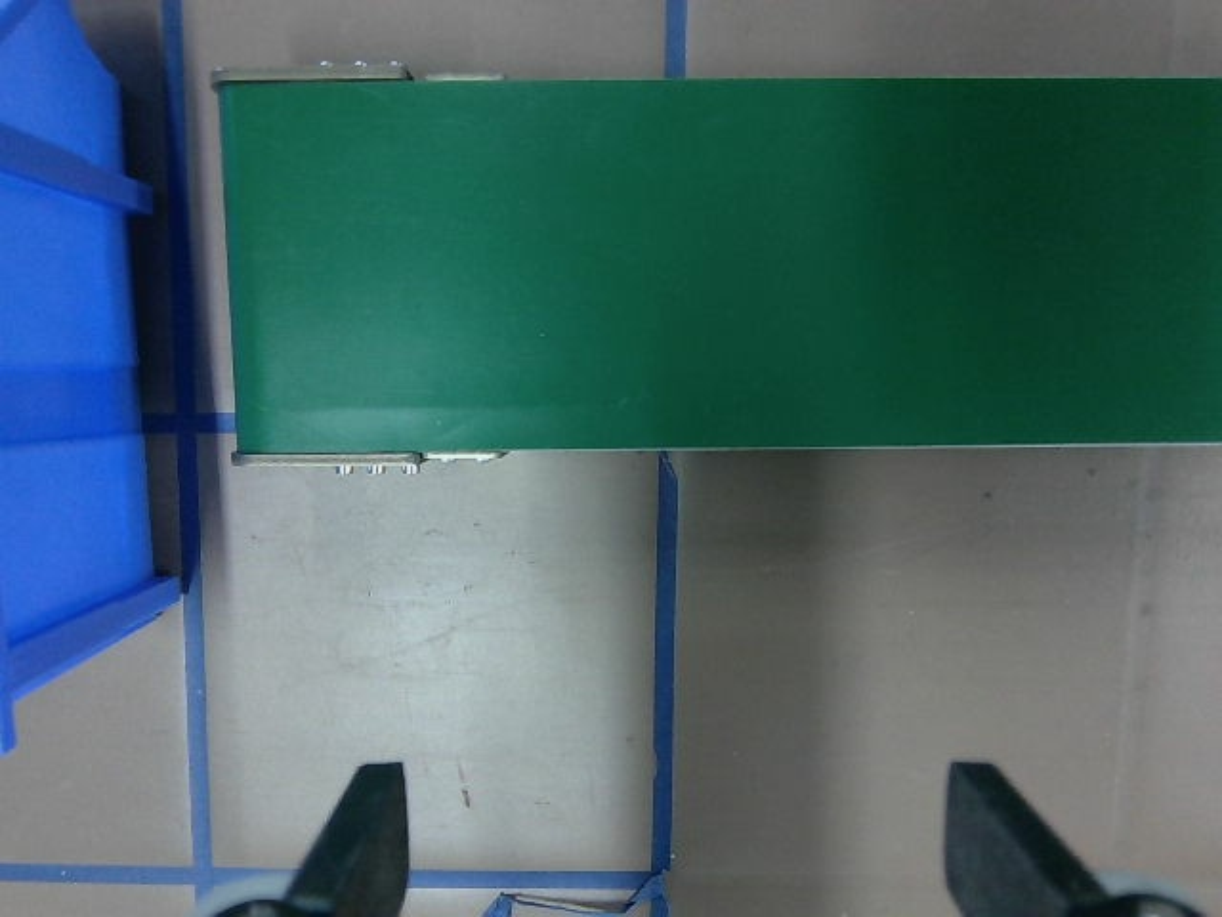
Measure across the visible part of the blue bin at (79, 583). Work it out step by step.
Actual size ≈ 26.3 cm
Opposite edges: (89, 50), (89, 656)
Size in the image = 656 - 50 = 606 px
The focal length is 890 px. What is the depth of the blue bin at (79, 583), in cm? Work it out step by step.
Distance = focal length · actual size / size in the image = 890 · 26.3 / 606 = 38.6 cm
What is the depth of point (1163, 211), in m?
0.368
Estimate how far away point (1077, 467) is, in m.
0.445
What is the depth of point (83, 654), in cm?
36.4
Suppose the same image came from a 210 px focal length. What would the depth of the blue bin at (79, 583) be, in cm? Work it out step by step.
Distance = focal length · actual size / size in the image = 210 · 26.3 / 606 = 9.1 cm
